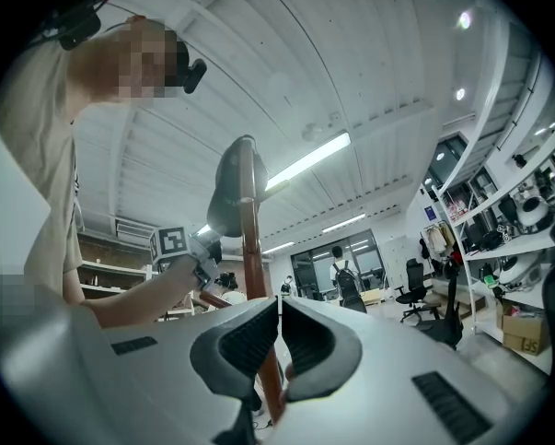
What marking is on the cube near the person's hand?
A black-and-white square fiducial pattern

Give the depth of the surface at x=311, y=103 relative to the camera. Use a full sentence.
The surface at x=311, y=103 appears at a camera distance of 1.18 m.

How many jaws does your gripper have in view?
Your gripper has two jaws in view.

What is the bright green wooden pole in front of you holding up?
The wooden pole is reddish-brown, not green, and a dark cap hangs on it.

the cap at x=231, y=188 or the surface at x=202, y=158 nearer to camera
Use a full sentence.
Of the two, the cap at x=231, y=188 and the surface at x=202, y=158, the one nearest the camera is the cap at x=231, y=188.

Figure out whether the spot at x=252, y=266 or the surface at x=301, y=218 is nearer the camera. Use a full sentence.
For the surface at x=301, y=218 versus the spot at x=252, y=266, closer to the camera is the spot at x=252, y=266.

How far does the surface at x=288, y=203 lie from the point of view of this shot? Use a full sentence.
The distance between the lens and the surface at x=288, y=203 is 2.87 m.

